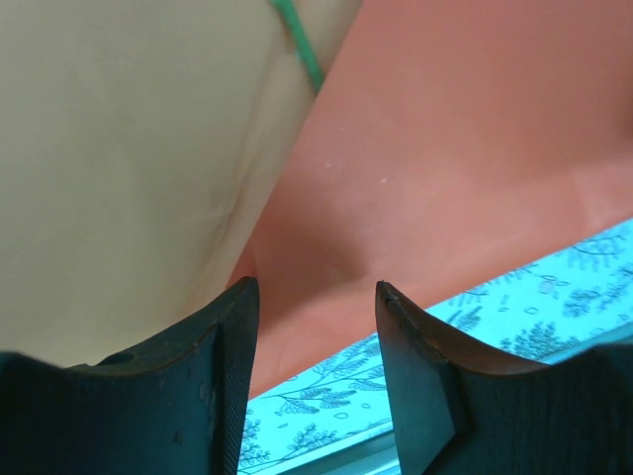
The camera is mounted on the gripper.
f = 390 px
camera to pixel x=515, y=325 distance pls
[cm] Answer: 20.0 cm
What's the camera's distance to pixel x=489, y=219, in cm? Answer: 17.7 cm
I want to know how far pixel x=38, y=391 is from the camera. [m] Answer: 0.038 m
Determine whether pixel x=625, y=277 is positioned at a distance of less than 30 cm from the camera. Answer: Yes
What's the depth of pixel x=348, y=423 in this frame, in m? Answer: 0.196 m
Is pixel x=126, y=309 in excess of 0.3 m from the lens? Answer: No
